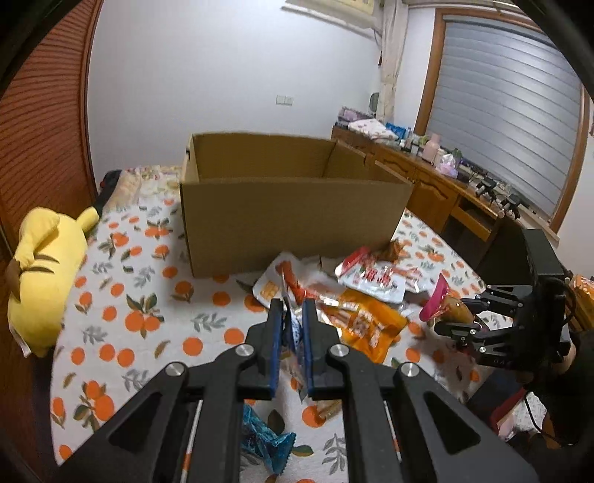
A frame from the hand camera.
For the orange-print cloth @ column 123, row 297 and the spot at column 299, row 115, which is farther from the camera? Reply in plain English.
For the orange-print cloth @ column 123, row 297 versus the spot at column 299, row 115, the deeper object is the spot at column 299, row 115.
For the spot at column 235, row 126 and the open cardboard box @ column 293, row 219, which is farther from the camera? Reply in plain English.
For the spot at column 235, row 126 versus the open cardboard box @ column 293, row 219, the deeper object is the spot at column 235, row 126.
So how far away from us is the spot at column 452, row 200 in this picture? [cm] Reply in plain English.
The camera is separated from the spot at column 452, row 200 by 116.8cm.
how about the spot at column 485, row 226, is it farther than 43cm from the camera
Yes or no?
yes
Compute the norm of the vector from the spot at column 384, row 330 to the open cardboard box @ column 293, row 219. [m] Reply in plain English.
A string stretched from the spot at column 384, row 330 to the open cardboard box @ column 293, row 219 would measure 0.159m.
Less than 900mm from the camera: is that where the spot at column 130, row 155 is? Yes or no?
no
